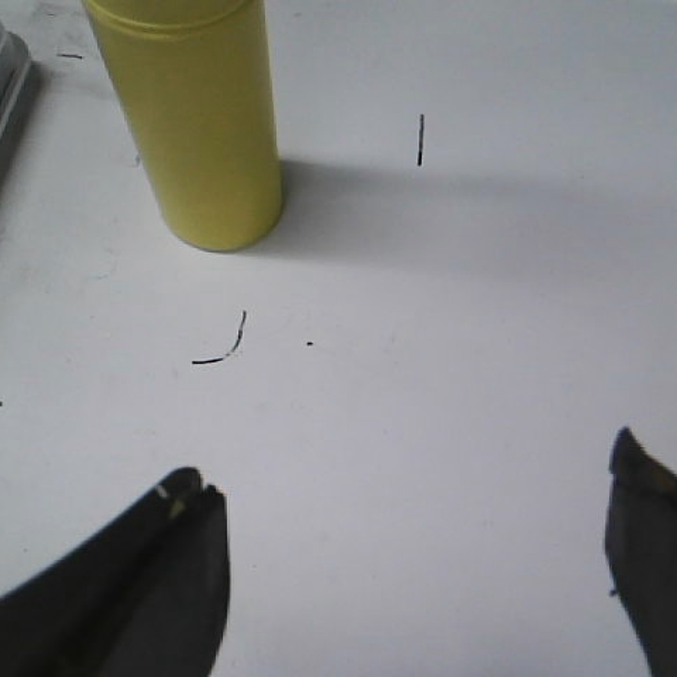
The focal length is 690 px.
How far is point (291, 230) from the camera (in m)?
0.374
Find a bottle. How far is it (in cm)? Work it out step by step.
Position in the image: (203, 120)
Opposite edges: (130, 128), (273, 113)
Size in pixels = sqrt((273 - 130)**2 + (128 - 113)**2) = 144 px
Real size ~ 6.0 cm
Distance from the camera = focal length * real size / size in pixels = 690 * 6.0 / 144 = 28.8 cm
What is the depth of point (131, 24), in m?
0.236
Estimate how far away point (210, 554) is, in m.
0.108
